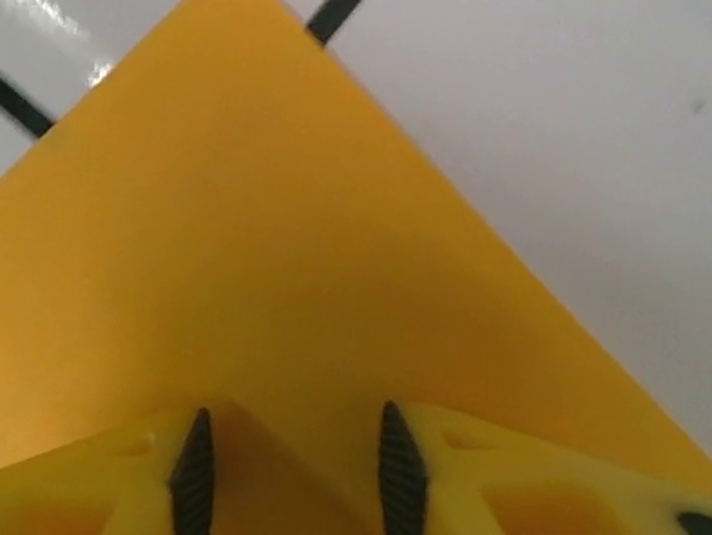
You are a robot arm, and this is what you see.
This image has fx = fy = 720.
In the end effector's own frame, reaching the yellow block @ x=223, y=231 takes a move of 0.4 in to the left, 0.9 in up and 0.6 in forward.
